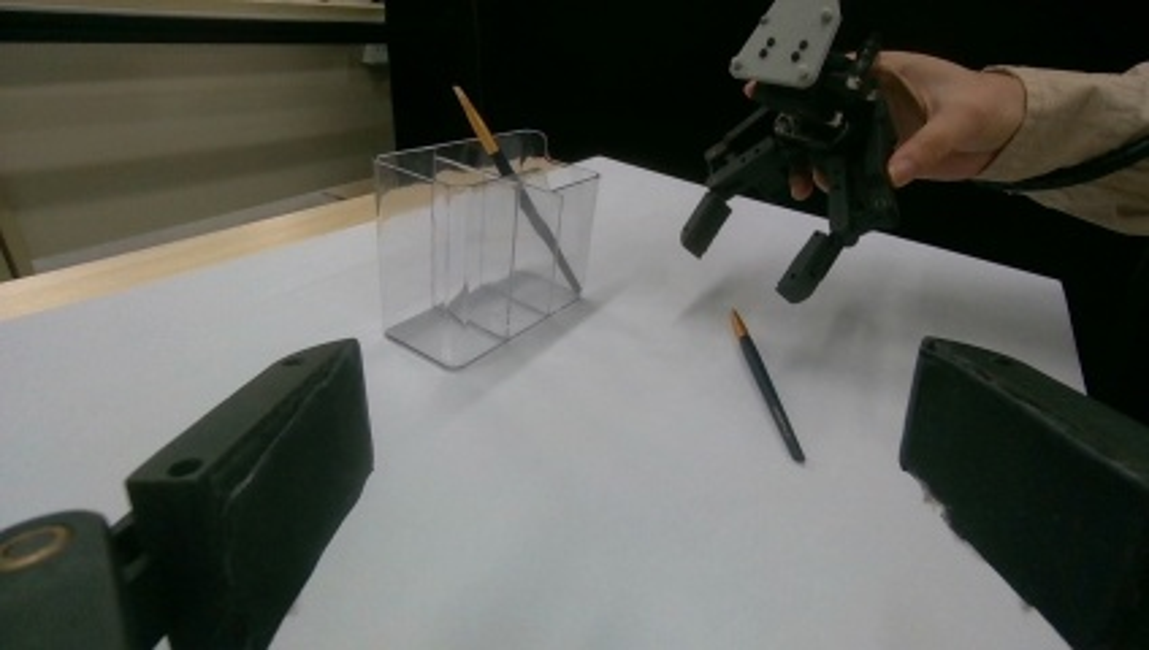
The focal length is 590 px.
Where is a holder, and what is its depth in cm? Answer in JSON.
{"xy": [483, 234], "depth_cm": 28.5}
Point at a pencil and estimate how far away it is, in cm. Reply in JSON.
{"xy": [751, 356], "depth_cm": 35.0}
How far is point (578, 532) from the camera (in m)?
0.23
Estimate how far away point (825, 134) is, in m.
0.33
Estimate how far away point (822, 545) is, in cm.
23.7
